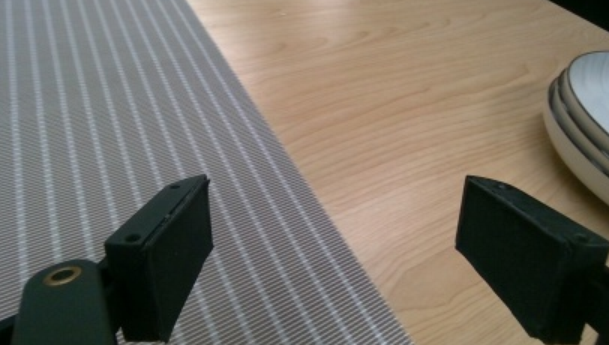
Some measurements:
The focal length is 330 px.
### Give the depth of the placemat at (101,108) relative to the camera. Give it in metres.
0.210

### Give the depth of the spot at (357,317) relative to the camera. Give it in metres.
0.149

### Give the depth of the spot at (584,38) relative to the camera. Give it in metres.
0.393

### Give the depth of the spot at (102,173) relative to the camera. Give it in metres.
0.179

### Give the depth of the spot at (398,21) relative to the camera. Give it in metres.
0.349

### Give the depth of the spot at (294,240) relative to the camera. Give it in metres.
0.169

